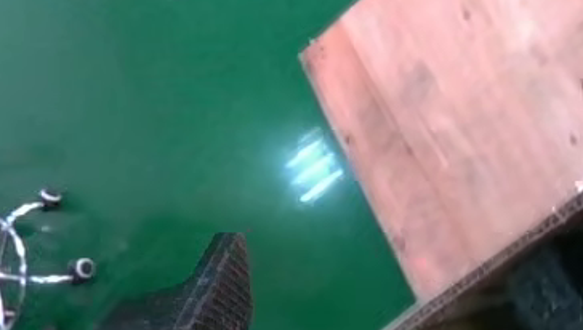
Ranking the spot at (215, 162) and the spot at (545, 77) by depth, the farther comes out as the spot at (215, 162).
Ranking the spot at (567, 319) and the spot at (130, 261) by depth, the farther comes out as the spot at (130, 261).
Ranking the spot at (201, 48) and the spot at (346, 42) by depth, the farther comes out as the spot at (201, 48).
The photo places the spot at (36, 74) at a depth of one hundred eleven centimetres.
